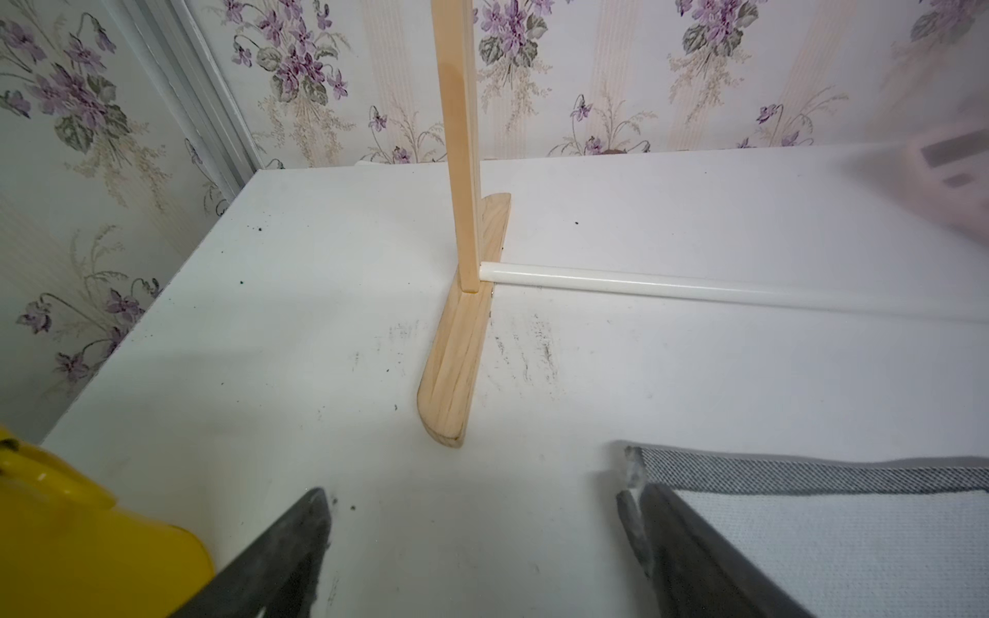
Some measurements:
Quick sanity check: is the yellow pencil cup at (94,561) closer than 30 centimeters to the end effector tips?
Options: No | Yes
Yes
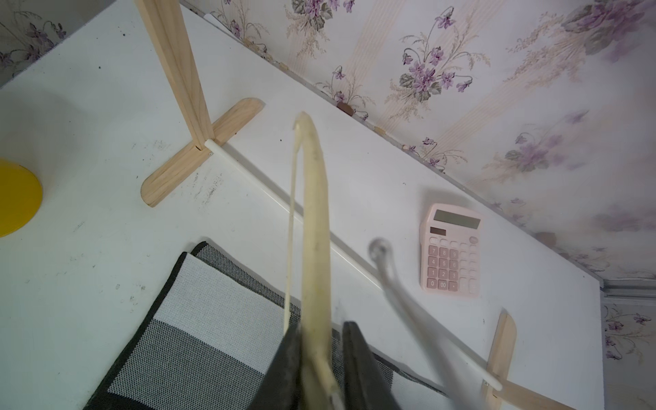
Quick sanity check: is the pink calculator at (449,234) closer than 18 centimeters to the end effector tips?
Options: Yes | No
No
